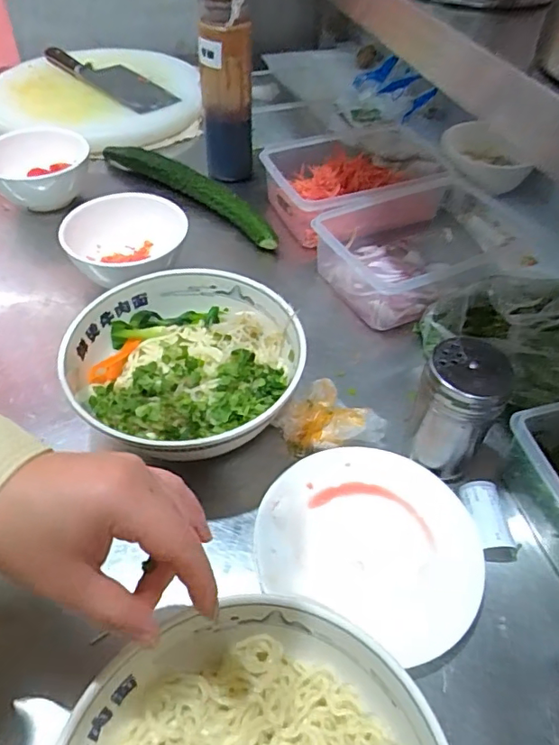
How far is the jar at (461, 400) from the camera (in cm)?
43.8
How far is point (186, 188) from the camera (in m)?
0.722
